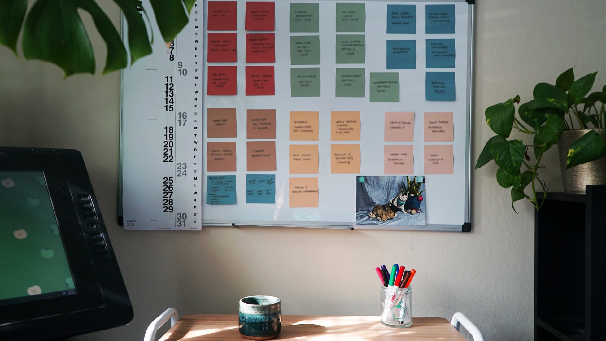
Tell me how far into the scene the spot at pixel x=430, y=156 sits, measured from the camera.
About 4.3 ft

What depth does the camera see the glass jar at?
About 3.8 ft

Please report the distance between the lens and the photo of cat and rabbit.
About 4.2 ft

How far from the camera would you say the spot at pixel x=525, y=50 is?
About 4.3 ft

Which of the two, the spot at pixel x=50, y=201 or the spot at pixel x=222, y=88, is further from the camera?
The spot at pixel x=222, y=88

